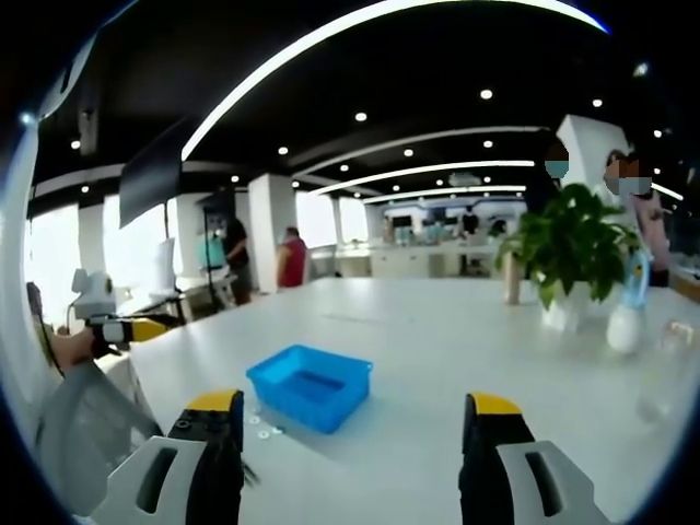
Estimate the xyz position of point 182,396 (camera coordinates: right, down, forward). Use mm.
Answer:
(-319, 216, 306)

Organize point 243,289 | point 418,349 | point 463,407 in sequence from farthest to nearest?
1. point 243,289
2. point 418,349
3. point 463,407

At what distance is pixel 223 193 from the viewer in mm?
1663

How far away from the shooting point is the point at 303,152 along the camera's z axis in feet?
11.227

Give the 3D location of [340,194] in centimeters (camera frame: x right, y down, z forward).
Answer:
(-27.1, -195.2, 495.4)

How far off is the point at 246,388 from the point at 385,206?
535.7 cm

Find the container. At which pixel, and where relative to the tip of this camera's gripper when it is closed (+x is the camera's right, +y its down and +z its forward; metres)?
(310, 384), offset (-0.077, 0.115, 0.239)

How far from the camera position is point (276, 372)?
36.5 centimetres

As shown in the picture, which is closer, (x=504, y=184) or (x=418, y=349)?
(x=418, y=349)

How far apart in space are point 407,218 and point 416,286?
14.628 feet

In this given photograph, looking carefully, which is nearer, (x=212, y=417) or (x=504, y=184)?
(x=212, y=417)

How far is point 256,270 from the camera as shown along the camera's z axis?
430.4 centimetres

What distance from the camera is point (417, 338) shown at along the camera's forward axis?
50.7 cm

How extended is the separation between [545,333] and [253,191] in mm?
4729

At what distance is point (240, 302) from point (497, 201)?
17.536 feet

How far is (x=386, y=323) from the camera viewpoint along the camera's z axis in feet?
2.054

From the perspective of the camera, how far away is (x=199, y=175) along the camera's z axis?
3.283 m

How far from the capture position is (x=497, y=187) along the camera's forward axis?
4.264m
